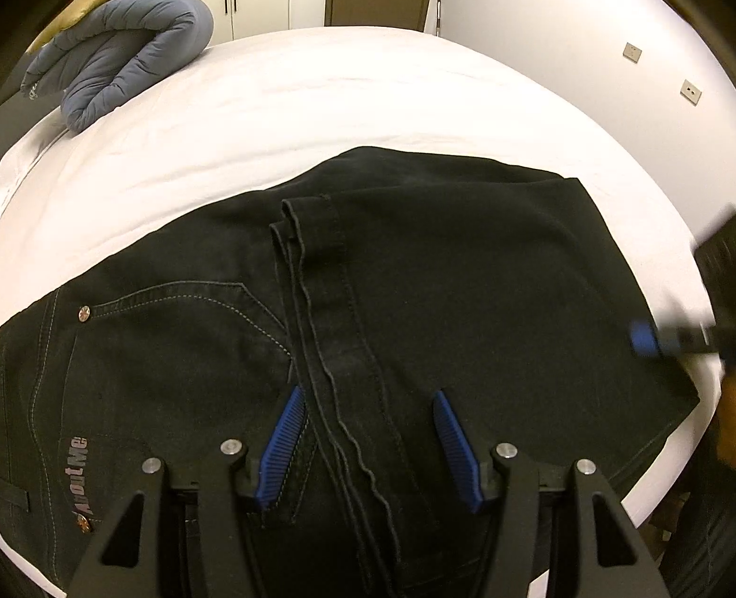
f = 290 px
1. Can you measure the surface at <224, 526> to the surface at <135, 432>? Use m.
The distance is about 0.104 m.
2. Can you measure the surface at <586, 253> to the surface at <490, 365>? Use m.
The distance is about 0.124 m.
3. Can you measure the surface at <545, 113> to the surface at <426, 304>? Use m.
The distance is about 0.539 m.
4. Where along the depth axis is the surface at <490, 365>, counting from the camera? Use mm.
Estimated at 128 mm.
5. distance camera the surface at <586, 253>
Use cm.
Its depth is about 16.4 cm.
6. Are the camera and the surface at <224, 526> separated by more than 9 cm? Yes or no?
no
